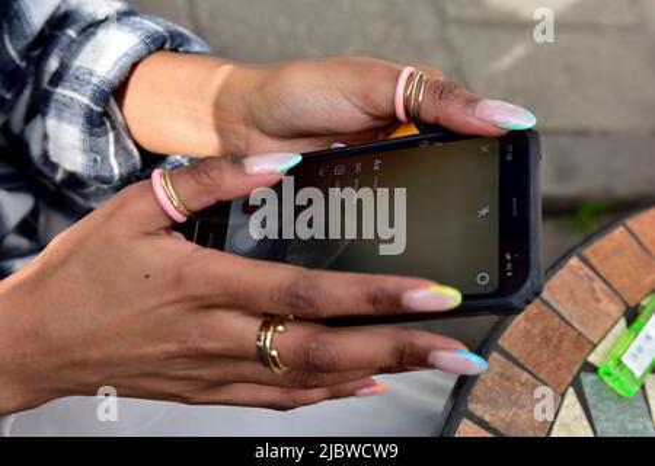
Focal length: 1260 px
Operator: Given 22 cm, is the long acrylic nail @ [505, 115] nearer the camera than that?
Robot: no
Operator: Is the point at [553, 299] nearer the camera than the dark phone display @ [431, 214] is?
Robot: no
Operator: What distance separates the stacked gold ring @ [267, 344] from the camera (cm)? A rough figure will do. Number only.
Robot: 48
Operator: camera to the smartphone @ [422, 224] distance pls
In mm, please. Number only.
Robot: 515
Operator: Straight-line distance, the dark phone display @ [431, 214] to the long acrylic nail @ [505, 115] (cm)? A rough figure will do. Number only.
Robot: 5
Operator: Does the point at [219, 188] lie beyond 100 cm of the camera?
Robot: no
